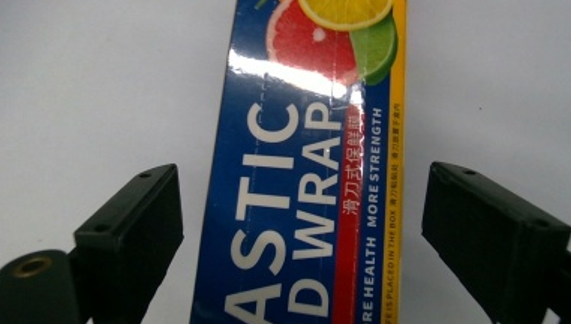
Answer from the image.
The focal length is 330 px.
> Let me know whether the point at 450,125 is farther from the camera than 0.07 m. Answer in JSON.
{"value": true}
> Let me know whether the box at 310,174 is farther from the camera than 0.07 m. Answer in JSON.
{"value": true}
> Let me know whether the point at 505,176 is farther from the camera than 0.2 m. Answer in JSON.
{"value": false}
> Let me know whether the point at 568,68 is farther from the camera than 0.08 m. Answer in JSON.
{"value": true}
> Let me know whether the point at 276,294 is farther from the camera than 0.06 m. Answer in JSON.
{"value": true}
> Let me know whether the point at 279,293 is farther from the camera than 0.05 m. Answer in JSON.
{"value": true}
